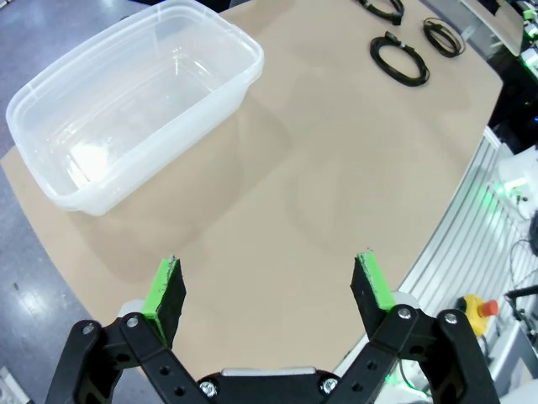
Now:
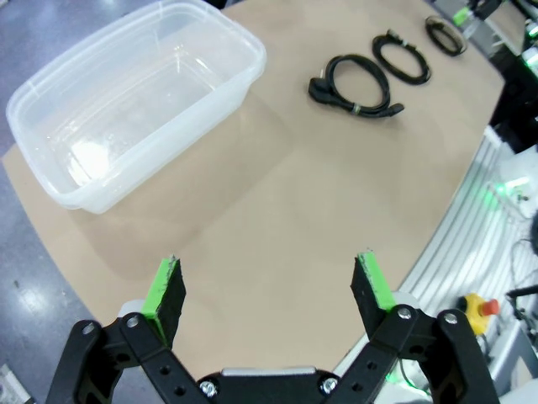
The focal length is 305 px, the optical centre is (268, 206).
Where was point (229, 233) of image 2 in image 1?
[228, 235]
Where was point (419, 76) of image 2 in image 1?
[418, 77]
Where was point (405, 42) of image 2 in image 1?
[403, 44]
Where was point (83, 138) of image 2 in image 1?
[82, 140]
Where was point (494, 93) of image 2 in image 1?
[493, 93]
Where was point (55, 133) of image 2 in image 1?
[54, 135]
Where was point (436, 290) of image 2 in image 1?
[435, 291]
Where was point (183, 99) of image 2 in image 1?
[182, 102]
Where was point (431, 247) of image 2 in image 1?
[430, 248]
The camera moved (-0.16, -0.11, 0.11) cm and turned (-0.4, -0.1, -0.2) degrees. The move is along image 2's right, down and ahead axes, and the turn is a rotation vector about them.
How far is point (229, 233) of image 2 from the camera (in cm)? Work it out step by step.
Same point in image 1: (228, 235)
Lens distortion: small
Corrected for the turn = (228, 235) rotated by (0.4, 0.1, 0.2) degrees = (228, 233)
Shift in x = 228 - 229 = -1 px, too small to triangulate
Estimated depth ≈ 40.9 cm
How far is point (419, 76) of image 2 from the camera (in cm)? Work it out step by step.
Same point in image 1: (418, 77)
Lens distortion: too large to triangulate
Estimated depth ≈ 60.3 cm
